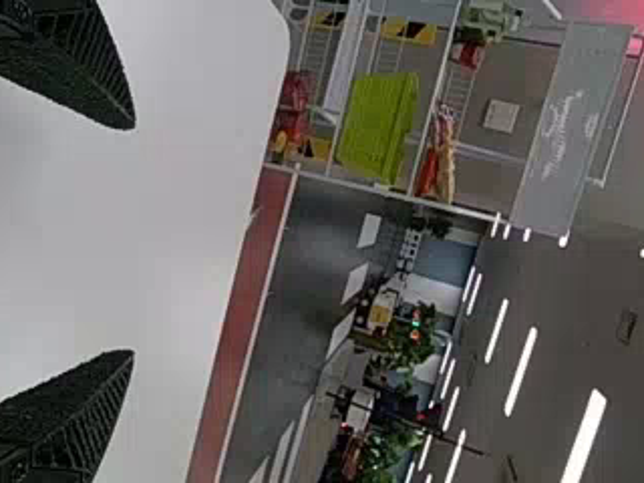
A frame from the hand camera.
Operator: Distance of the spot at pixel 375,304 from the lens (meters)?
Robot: 8.738 meters or so.
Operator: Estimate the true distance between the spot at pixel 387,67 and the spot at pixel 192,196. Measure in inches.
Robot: Somewhere around 74.6 inches.
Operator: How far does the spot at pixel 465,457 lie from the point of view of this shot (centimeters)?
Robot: Roughly 704.0 centimeters.
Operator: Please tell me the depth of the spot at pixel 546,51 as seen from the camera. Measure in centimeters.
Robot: Around 190.3 centimeters.
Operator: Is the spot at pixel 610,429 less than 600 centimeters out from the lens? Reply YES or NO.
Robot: YES
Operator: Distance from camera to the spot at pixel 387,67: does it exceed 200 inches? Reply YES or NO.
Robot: NO
